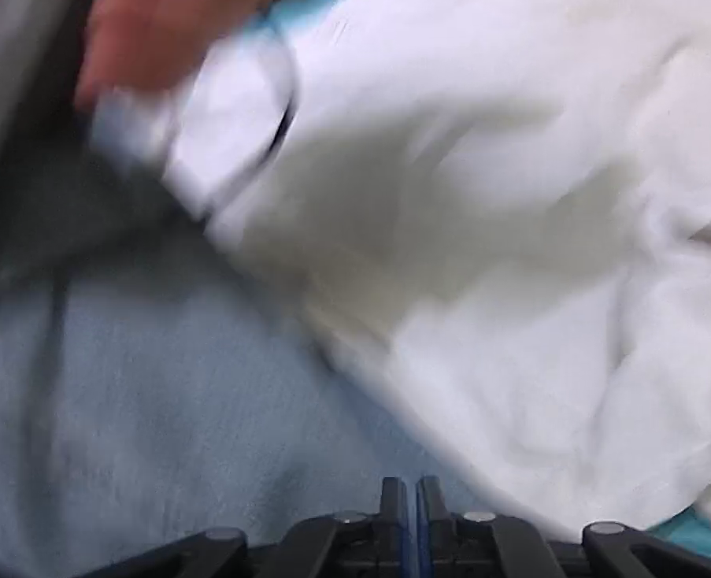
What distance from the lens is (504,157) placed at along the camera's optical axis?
0.296 metres

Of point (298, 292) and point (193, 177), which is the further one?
point (193, 177)

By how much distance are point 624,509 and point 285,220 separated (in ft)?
0.691

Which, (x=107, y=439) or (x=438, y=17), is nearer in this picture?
(x=107, y=439)

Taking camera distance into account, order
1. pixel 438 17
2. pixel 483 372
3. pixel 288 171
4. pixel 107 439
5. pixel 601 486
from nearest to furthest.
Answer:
pixel 107 439
pixel 601 486
pixel 483 372
pixel 288 171
pixel 438 17

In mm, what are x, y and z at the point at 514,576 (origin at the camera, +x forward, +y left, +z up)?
(69, -21, -38)

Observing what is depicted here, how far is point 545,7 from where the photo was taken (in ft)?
1.139

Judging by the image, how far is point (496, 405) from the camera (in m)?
0.234

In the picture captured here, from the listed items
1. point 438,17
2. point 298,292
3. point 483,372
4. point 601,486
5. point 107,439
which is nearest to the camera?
point 107,439

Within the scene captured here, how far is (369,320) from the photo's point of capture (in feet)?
0.860

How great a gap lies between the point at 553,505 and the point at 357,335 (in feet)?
0.363

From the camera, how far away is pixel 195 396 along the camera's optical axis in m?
0.182

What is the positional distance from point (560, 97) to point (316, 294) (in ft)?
0.584

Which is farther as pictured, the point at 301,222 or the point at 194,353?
the point at 301,222

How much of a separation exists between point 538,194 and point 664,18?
206mm

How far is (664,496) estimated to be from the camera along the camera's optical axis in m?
0.202

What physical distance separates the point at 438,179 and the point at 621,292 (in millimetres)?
108

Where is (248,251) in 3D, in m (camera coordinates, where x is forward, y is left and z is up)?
(0.294, 0.054, 0.019)

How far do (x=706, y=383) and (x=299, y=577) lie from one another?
0.216m

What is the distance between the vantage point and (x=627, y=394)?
223mm

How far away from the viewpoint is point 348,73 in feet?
1.147

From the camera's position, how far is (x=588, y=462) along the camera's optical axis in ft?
0.705

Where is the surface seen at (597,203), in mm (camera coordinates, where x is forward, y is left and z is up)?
(276, -120, 45)
